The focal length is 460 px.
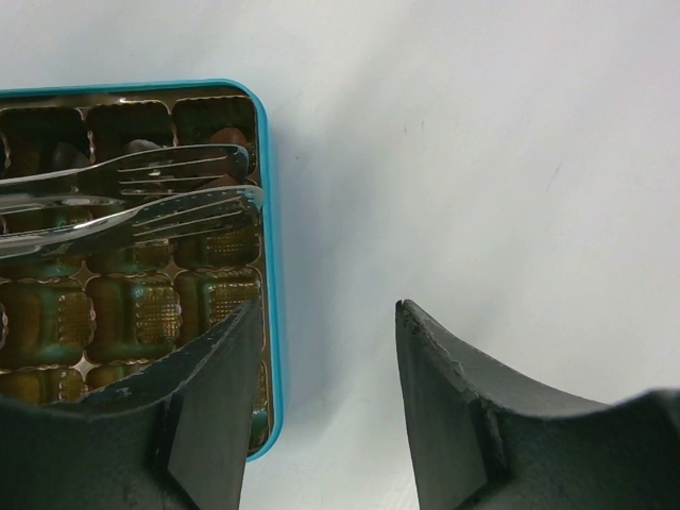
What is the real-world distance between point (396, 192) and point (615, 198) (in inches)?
5.39

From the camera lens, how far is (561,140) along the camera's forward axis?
28.8 cm

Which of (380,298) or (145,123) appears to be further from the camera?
(380,298)

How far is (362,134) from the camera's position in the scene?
0.28m

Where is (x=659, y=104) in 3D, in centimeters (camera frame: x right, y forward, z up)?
(20.4, 29.5, 9.6)

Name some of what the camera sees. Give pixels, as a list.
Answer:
- teal box [274, 266]

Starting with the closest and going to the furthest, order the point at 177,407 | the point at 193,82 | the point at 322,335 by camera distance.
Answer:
the point at 177,407, the point at 193,82, the point at 322,335

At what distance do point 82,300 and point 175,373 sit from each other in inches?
6.97

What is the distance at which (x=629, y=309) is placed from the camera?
0.28m

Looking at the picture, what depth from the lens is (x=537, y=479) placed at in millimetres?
54

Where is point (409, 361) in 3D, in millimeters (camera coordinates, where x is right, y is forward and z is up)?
(18, 120, -28)

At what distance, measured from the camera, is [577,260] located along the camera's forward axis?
0.920 ft

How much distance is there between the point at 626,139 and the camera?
0.954 feet

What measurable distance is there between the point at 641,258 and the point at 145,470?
0.31 m

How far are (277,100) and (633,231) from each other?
234 mm

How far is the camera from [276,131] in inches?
11.00

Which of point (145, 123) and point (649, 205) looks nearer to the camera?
point (145, 123)

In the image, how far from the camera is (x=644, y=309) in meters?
0.28
